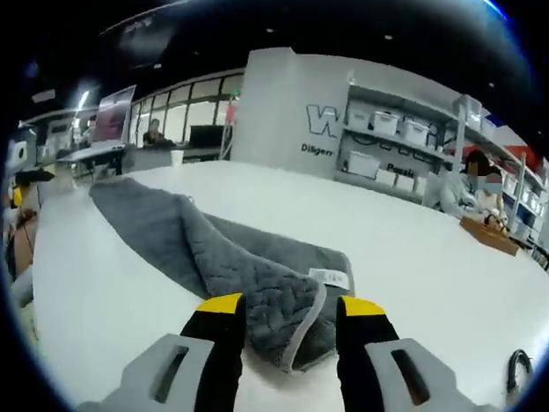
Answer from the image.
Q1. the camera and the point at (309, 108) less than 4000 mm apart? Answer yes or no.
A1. yes

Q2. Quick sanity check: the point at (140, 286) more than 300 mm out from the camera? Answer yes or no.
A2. no

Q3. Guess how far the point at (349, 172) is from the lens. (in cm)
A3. About 209.0 cm from the camera.

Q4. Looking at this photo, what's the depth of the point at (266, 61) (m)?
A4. Estimated at 2.325 m.

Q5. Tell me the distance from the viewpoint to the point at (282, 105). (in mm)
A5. Roughly 2507 mm.

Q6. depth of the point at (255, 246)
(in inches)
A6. The camera is 10.2 in from the point at (255, 246).

